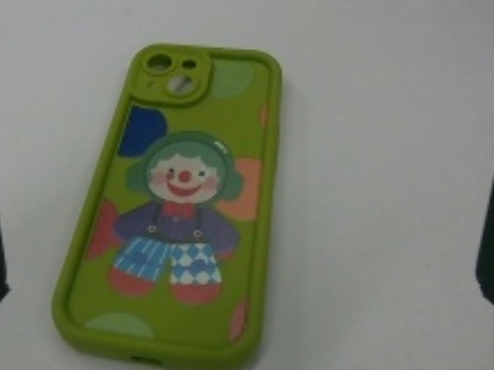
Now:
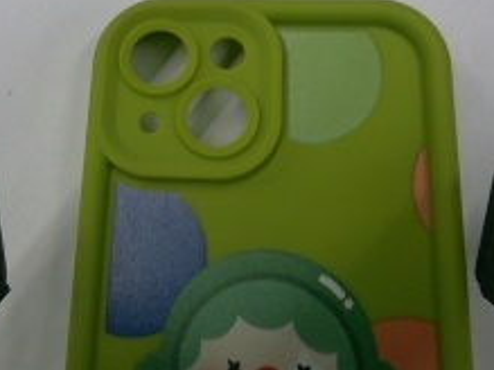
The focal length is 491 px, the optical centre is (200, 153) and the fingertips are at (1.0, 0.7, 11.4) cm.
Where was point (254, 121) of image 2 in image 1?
[195, 86]
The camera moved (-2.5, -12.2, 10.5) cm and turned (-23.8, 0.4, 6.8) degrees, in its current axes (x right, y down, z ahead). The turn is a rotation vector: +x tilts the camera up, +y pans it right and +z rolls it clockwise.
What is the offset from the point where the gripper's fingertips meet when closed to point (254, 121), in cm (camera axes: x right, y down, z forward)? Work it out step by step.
Match in image 1: (195, 86)
Lens distortion: small
Without the rotation = (195, 86) rotated by (23.8, -0.4, -6.8) degrees = (168, -147)
Disparity in y = -147 - 121 = -268 px
Pixels from centre = -147 - 153 = -300 px
Depth = (focal length * move down - pixels from centre * move ahead) / disparity = (491 * (-12.2) - (-300) * 10.5) / (-268) = (-5990.2 - (-3150)) / (-268) = -2840.2 / (-268) = 10.6 cm
Right of the camera = (x - centre x) * depth / focal length = (254 - 200) * 10.6 / 491 = 1.2 cm
Down from the camera = (y - centre y) * depth / focal length = (121 - 153) * 10.6 / 491 = -0.7 cm
Offset = (right, down, depth) - fingertips = (1.2, -0.7, 10.6) - (1.0, 0.7, 11.4) = (0.2, -1.4, -0.8) cm
Between the fingers? maybe
